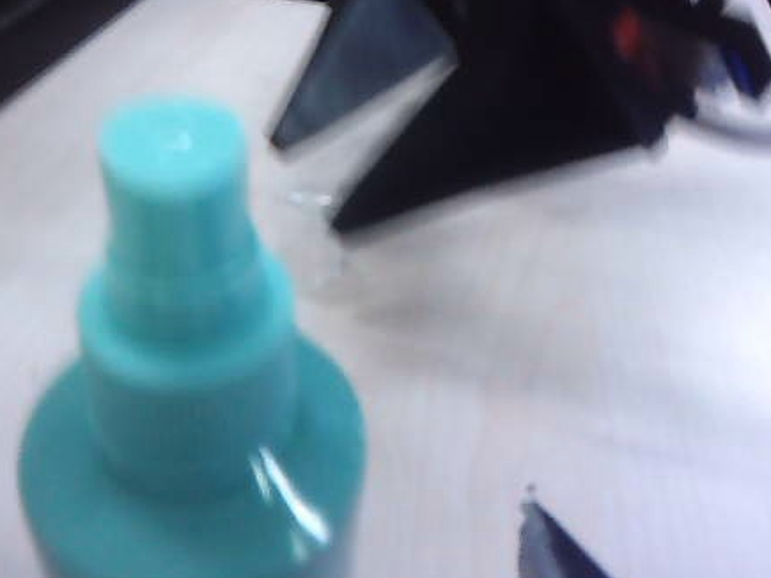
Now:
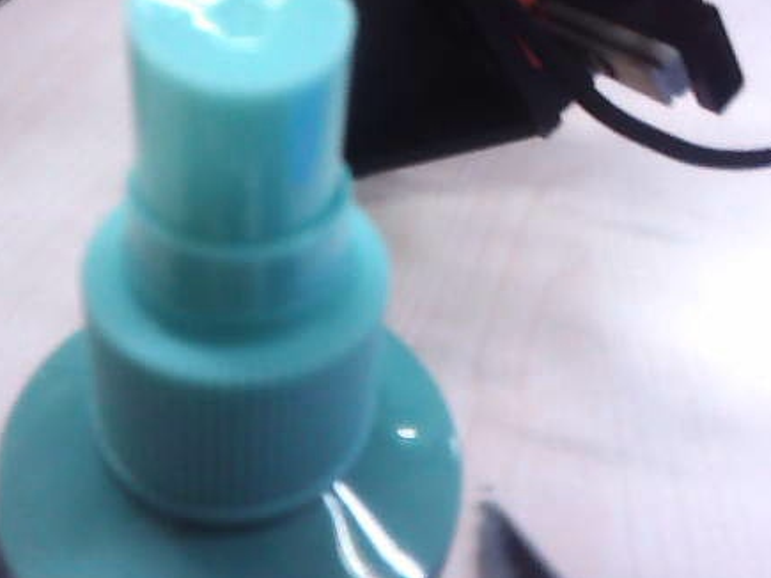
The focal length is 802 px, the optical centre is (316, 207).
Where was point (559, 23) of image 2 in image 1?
moved
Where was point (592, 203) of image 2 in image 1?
[596, 233]
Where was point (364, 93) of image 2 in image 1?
moved
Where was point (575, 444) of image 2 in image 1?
[577, 446]
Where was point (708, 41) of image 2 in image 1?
moved
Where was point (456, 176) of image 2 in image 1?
[472, 211]
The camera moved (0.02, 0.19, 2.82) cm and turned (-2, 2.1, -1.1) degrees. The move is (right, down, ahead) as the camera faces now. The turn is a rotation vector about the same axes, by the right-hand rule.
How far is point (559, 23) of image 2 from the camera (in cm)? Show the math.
Same point in image 1: it moved, so can't triangulate
Depth by eye: about 16.2 cm
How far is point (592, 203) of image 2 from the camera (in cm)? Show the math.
Same point in image 1: (596, 233)
Lens distortion: small
Corrected for the turn = (596, 233) rotated by (2, -2.1, 1.1) degrees = (563, 210)
Disparity in x = 563 - 592 = -29 px
Pixels from centre = 563 - 316 = 247 px
Depth = (focal length * move right - pixels from centre * move ahead) / disparity = (802 * 0.02 - 247 * 2.82) / (-29) = (16.04 - 696.54) / (-29) = -680.5 / (-29) = 23.5 cm
